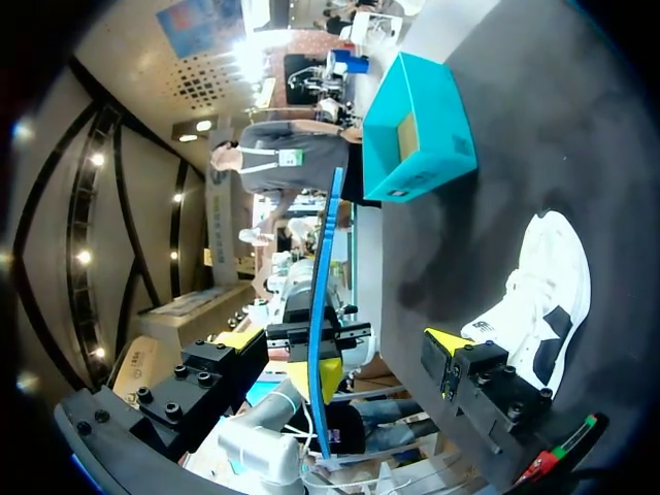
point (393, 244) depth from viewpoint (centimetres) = 80.7
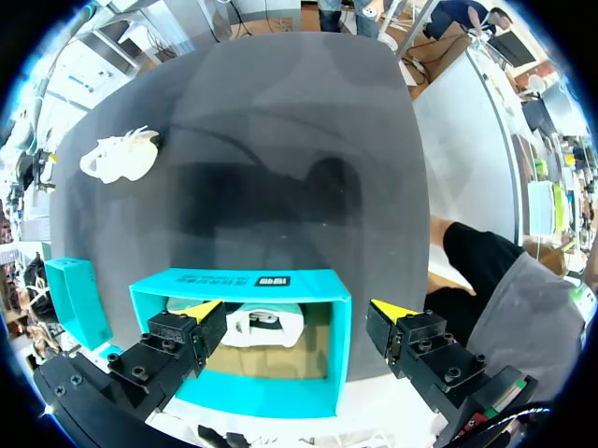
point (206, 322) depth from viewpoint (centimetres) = 8.1
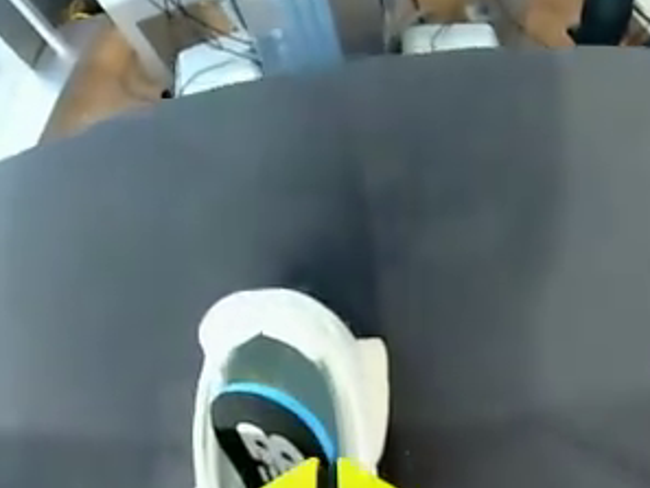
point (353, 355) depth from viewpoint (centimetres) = 18.7
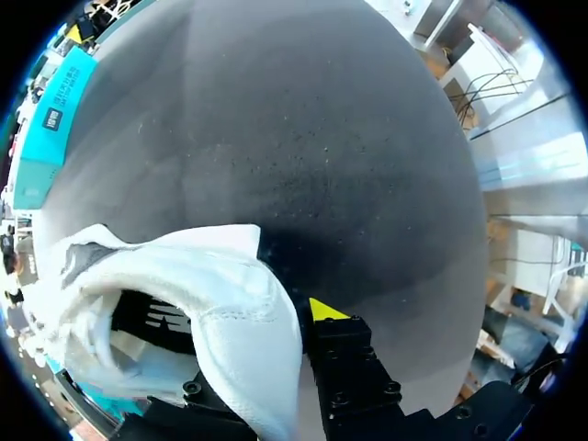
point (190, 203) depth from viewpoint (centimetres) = 15.0
